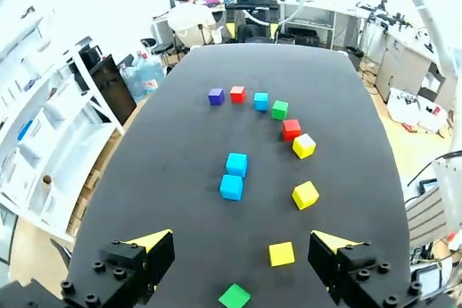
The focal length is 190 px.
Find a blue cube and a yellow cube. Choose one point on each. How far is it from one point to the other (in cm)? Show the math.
Blue cube: at (233, 185), depth ~ 30.2 cm
Yellow cube: at (306, 194), depth ~ 27.7 cm
Difference across the image ~ 11.4 cm
Depth difference = 30.2 - 27.7 = 2.5 cm
Straight-line distance = sqrt(difference across the image**2 + depth difference**2) = sqrt(11.4**2 + 2.5**2) = 11.7 cm
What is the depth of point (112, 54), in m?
1.61
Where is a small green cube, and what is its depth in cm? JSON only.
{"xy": [235, 298], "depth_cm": 20.5}
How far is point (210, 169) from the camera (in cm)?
35.6
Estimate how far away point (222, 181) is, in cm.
30.8
